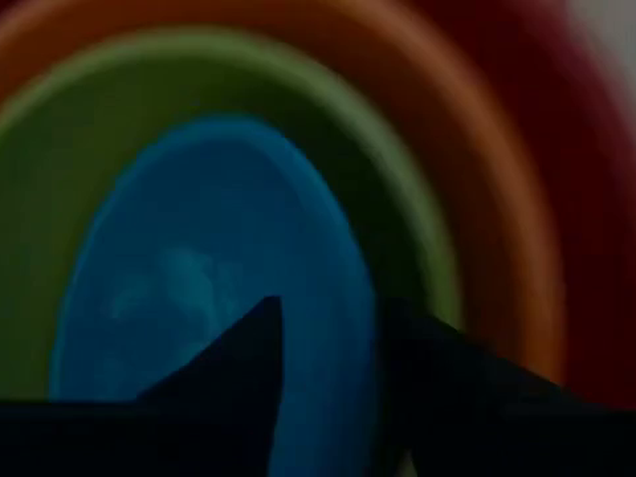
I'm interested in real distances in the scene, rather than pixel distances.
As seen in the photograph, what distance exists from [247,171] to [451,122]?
59mm

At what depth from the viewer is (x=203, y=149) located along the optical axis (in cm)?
13.2

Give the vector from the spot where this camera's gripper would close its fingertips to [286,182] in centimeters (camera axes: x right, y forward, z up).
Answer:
(-1.1, 1.4, 3.5)

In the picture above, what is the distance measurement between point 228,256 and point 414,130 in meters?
0.065

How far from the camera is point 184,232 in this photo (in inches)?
5.28

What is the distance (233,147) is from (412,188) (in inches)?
2.12

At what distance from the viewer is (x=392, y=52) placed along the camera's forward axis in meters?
0.121

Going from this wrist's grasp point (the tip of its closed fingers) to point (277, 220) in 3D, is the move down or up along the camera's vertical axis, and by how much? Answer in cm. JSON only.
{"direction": "up", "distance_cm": 2.4}

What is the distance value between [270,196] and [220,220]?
1.9 cm

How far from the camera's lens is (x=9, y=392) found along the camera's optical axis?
129mm

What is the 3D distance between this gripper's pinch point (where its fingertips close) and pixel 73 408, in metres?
0.079

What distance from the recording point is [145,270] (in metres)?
0.136

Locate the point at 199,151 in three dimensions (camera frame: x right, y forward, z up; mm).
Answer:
(-37, 132, 27)

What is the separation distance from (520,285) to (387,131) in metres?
0.053

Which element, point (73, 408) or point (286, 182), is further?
point (286, 182)

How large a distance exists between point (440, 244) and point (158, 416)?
0.097 m

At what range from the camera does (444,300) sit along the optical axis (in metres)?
0.117

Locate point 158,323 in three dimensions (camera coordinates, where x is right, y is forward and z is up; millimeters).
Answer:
(-51, 134, -27)

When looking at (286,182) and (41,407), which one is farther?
(286,182)

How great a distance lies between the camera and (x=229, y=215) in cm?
13.0

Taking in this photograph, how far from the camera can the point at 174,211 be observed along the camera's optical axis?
135 millimetres

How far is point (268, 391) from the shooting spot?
79 millimetres

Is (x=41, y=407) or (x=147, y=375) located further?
(x=147, y=375)

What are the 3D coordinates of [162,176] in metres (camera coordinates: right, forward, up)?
(-0.050, 0.135, 0.020)

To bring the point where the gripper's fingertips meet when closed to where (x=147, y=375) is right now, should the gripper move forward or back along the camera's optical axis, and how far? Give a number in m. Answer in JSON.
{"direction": "forward", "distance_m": 0.022}
